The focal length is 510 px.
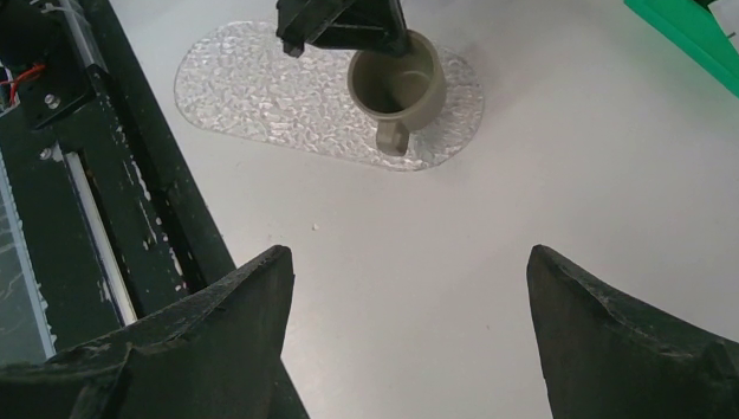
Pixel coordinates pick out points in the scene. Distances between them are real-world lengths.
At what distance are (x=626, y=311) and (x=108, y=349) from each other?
87mm

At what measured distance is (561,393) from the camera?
113 millimetres

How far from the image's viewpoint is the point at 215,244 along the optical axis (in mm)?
436

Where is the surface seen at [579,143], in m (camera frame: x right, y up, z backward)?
(0.158, 0.049, -0.368)

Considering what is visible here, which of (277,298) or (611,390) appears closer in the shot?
(611,390)

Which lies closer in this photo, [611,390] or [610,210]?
[611,390]

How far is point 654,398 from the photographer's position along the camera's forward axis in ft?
0.227

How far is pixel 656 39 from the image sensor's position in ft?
1.236

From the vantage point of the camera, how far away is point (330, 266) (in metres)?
0.394

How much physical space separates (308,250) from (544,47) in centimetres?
25.1

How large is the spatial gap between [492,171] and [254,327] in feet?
0.973

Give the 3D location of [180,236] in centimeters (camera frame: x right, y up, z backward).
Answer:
(-15.9, -2.2, -44.8)

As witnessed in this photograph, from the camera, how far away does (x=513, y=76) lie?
1.316 ft

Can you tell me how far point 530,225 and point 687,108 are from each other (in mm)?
147

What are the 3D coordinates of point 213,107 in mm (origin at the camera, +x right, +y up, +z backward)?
(-141, 94, -476)

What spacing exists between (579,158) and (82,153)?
44.4cm

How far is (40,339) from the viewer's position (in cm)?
44.1

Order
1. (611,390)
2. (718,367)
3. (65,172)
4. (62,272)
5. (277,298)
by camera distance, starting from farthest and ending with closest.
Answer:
(65,172), (62,272), (277,298), (611,390), (718,367)

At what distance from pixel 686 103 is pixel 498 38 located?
0.509ft

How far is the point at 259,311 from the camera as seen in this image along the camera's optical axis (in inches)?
4.65

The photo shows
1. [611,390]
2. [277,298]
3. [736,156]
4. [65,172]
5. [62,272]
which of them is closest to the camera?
[611,390]

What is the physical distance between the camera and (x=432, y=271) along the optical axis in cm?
37.0

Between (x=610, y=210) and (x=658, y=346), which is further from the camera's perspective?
(x=610, y=210)
